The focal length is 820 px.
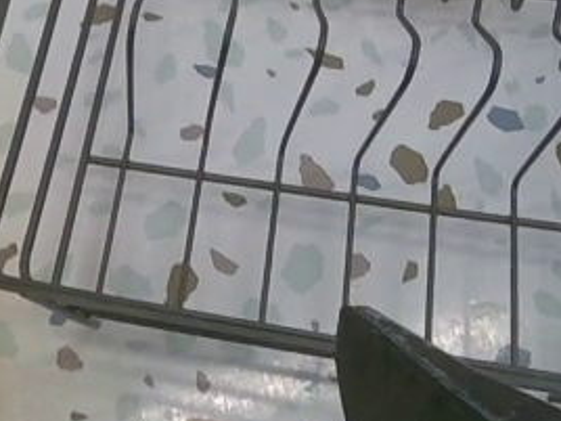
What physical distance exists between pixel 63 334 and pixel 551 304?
0.192 m

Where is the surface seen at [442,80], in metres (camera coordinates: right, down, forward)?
(0.070, -0.058, 0.377)

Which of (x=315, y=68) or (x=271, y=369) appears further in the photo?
(x=315, y=68)

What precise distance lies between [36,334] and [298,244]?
0.110 metres

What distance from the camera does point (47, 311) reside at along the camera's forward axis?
1.021 feet

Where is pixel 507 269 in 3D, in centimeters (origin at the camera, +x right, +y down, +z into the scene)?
(8.9, 2.3, 34.6)

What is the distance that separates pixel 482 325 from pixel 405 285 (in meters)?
0.033

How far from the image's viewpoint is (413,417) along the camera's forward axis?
113 mm

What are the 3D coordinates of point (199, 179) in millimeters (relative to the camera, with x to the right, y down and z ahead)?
(-34, -13, 336)

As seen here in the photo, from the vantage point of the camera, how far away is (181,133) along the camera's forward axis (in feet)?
1.146

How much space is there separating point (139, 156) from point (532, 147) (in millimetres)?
168

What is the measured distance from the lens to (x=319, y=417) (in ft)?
1.022

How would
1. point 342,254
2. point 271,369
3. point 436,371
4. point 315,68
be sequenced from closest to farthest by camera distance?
point 436,371 < point 271,369 < point 342,254 < point 315,68

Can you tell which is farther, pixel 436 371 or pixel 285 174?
pixel 285 174

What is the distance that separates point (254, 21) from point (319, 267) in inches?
4.71

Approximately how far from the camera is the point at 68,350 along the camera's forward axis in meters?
0.307

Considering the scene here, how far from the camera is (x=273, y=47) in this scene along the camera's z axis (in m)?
0.372

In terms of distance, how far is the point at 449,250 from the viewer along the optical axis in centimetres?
34.5

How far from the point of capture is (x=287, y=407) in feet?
1.022

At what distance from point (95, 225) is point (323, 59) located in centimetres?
12.8

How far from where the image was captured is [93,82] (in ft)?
1.158

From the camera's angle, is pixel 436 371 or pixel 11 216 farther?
pixel 11 216

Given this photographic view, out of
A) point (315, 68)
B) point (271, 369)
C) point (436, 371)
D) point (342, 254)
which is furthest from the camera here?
point (315, 68)
